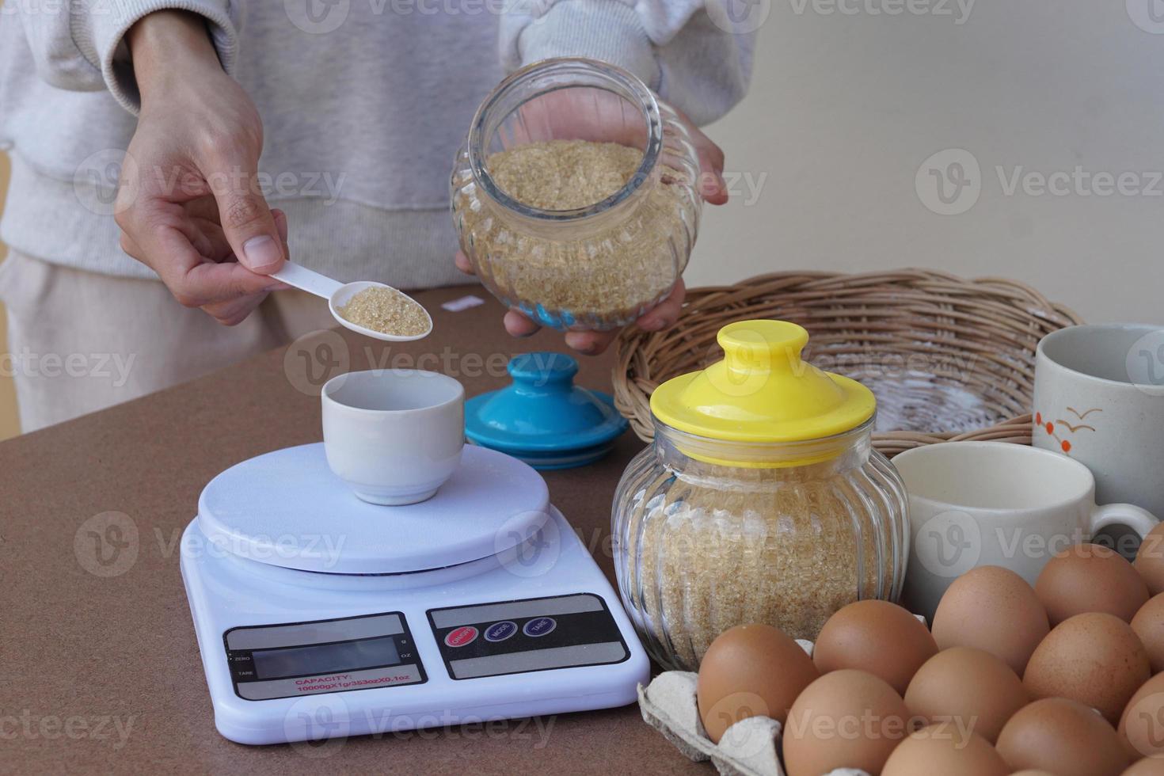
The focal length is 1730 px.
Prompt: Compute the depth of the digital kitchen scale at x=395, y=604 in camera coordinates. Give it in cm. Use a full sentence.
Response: From where the picture was taken, the digital kitchen scale at x=395, y=604 is about 71.3 cm away.

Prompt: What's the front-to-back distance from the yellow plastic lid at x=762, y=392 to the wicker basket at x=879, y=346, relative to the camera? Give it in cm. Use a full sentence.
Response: The difference in camera distance, the wicker basket at x=879, y=346 minus the yellow plastic lid at x=762, y=392, is 33.2 cm.

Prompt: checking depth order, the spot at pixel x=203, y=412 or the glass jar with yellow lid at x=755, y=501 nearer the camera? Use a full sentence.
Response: Weighing the spot at pixel x=203, y=412 against the glass jar with yellow lid at x=755, y=501 for camera distance, the nearer is the glass jar with yellow lid at x=755, y=501.

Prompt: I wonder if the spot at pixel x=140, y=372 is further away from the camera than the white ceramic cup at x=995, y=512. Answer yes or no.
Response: Yes.

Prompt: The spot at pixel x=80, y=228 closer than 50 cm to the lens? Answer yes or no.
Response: No.

